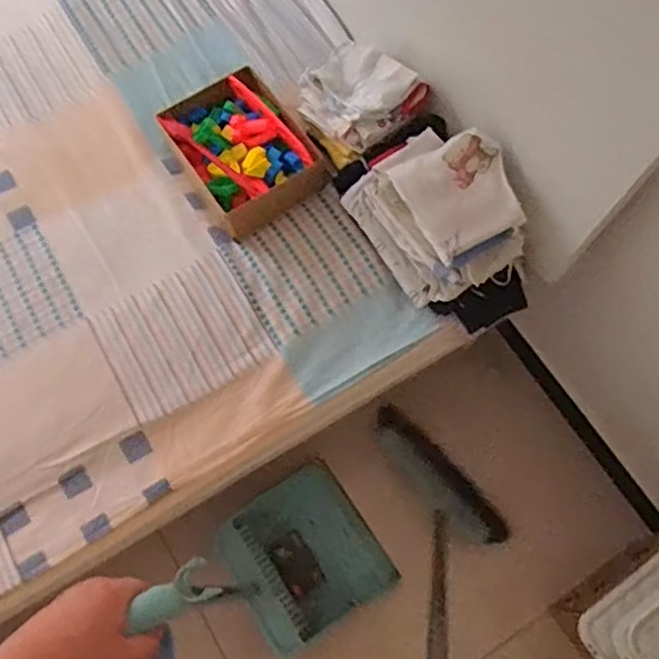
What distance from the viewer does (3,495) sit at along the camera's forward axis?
34.65 inches

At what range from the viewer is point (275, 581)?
48.04 inches

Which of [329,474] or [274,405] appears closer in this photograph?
[274,405]

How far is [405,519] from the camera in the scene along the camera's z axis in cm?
128.2

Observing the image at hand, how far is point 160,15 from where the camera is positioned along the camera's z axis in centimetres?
110.4

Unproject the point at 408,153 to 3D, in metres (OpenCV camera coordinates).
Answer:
(0.107, -0.236, 0.890)

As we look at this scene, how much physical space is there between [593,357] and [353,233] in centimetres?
57.3

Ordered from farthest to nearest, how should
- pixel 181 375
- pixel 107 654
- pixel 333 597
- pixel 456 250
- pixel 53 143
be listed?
pixel 333 597 → pixel 53 143 → pixel 181 375 → pixel 456 250 → pixel 107 654

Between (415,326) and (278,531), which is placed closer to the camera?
(415,326)

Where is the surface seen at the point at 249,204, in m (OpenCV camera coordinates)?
(-0.113, -0.176, 0.934)

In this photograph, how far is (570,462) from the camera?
4.373ft

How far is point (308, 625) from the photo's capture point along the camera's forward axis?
1.205 meters

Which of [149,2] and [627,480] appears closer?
[149,2]

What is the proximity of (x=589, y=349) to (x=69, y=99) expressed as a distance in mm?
1020

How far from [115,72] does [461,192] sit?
0.607m

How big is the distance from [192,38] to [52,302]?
49.5 cm

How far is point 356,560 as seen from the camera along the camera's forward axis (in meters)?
1.258

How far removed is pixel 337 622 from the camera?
3.961ft

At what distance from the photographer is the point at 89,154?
3.404ft

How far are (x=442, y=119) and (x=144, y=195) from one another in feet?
1.515

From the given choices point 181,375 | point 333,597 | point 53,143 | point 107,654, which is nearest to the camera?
point 107,654

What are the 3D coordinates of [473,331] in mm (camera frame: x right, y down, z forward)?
(205, 4, 945)

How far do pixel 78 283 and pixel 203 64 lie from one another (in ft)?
1.375
